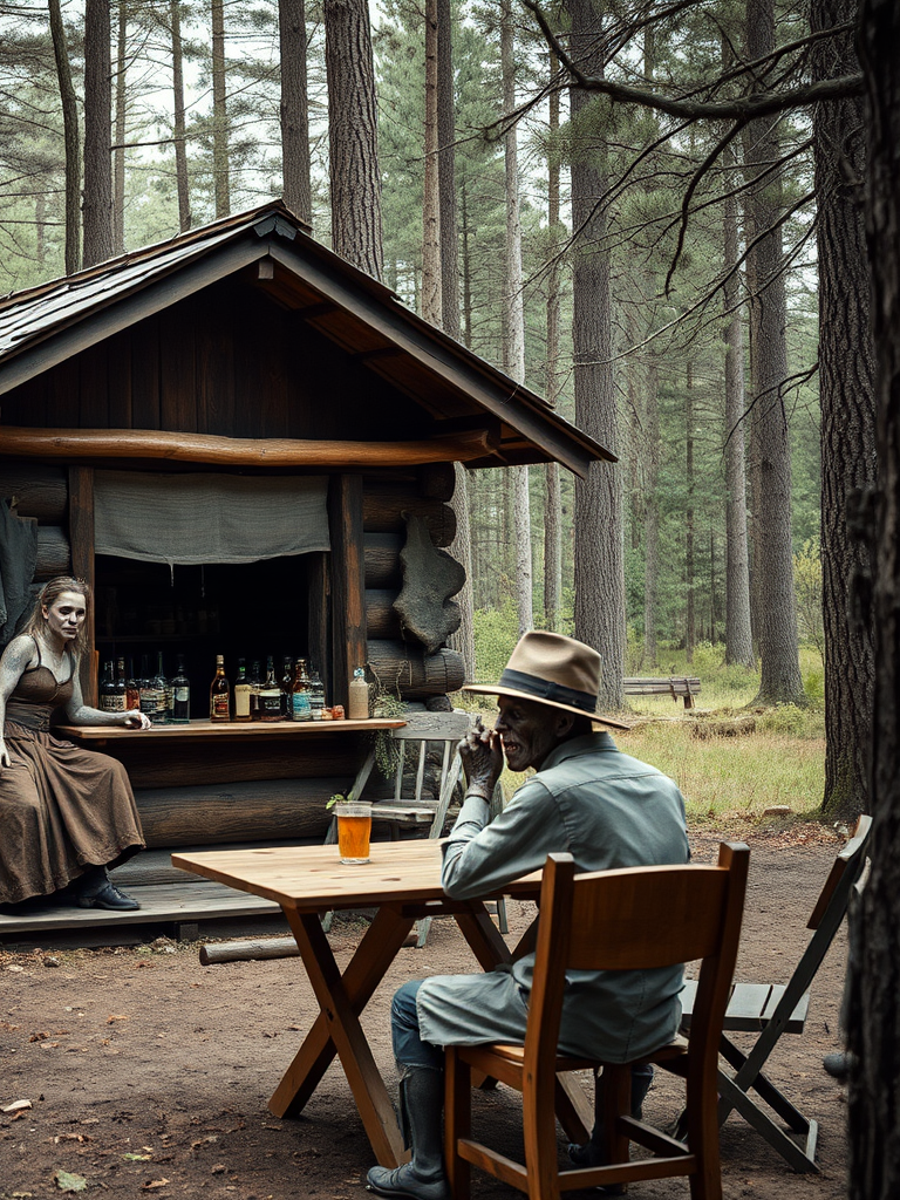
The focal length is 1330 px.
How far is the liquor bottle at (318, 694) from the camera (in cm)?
832.8
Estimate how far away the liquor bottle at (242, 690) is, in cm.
828.1
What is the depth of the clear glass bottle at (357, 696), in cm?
812.5
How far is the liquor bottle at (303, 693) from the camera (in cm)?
819.5
